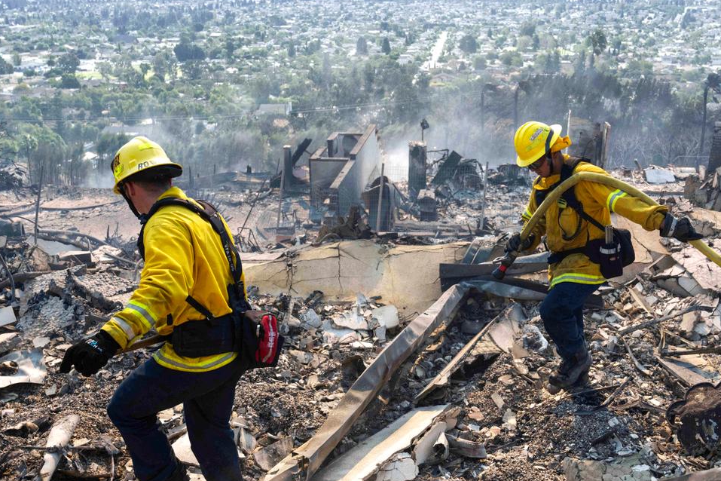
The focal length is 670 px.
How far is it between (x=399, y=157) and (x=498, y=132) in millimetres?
7414

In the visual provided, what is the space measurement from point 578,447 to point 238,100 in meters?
41.4

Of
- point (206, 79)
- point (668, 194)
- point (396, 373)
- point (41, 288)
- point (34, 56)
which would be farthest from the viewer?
point (34, 56)

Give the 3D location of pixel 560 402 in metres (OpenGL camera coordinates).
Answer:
(1.24, -1.00, -4.08)

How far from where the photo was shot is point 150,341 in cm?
320

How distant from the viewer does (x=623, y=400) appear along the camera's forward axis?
4010 mm

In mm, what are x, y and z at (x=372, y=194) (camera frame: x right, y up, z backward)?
(222, 816, -11877)

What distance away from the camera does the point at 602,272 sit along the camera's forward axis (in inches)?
155

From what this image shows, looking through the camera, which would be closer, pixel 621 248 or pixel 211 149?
pixel 621 248

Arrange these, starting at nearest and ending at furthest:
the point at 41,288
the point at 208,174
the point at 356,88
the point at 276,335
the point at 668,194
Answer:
the point at 276,335 → the point at 41,288 → the point at 668,194 → the point at 208,174 → the point at 356,88

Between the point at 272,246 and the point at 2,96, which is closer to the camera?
the point at 272,246

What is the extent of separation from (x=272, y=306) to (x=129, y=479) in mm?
2219

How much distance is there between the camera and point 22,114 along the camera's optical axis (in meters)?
38.8

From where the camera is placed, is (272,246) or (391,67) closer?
(272,246)

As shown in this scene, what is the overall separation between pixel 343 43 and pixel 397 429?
70432 mm

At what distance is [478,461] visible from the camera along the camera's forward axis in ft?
12.1

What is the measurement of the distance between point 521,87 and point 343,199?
22.2m

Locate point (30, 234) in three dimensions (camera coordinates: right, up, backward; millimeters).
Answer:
(-6379, 121, -13452)

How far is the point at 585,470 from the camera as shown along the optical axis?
3.39 metres

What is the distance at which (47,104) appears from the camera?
4082 centimetres

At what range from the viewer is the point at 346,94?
138 ft

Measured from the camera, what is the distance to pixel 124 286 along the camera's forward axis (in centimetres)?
656

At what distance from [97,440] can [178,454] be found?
462 millimetres
